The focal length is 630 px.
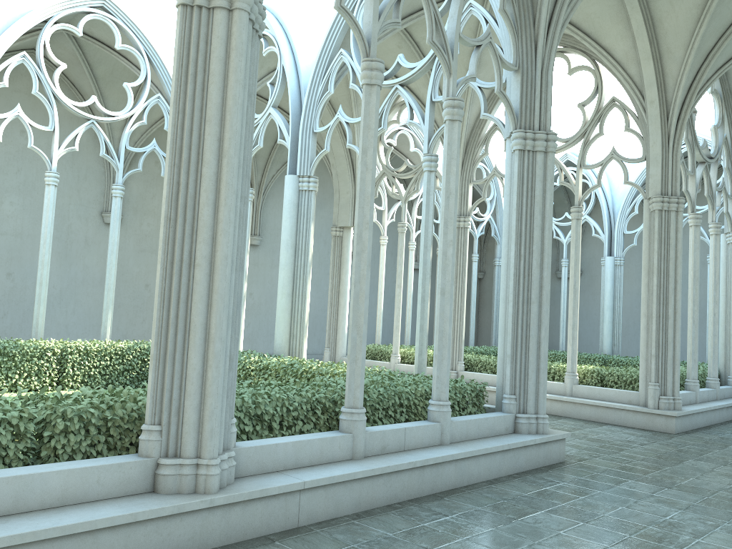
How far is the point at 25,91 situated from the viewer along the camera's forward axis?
15529 millimetres

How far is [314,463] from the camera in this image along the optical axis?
212 inches

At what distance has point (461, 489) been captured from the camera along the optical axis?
6245mm

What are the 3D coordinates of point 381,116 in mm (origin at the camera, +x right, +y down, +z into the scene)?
(242, -2496, 9995)

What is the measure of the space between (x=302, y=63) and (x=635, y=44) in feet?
19.6

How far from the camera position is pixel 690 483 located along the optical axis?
7.03 meters

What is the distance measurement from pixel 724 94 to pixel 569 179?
4480 millimetres

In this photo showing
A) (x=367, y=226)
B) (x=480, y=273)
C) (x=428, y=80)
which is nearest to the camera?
(x=367, y=226)

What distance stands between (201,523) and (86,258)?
13.9m

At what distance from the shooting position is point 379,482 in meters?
5.50

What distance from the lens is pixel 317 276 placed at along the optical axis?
72.7 ft

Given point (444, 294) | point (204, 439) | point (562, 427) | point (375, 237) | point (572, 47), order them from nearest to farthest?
point (204, 439), point (444, 294), point (562, 427), point (572, 47), point (375, 237)

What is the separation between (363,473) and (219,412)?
1.49 metres

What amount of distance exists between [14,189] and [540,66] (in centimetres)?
1299

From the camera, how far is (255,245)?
2031cm

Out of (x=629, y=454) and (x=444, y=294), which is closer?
(x=444, y=294)

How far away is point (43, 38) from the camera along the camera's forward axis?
467 inches

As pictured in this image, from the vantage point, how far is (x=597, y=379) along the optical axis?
12.4 meters

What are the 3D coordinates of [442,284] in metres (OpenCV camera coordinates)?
(0.81, 0.10, 6.75)

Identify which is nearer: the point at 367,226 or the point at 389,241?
the point at 367,226

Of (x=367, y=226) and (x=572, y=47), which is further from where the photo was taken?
(x=572, y=47)

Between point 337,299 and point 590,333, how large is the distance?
42.1 ft

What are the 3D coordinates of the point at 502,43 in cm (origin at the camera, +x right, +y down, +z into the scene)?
(182, -308, 844)
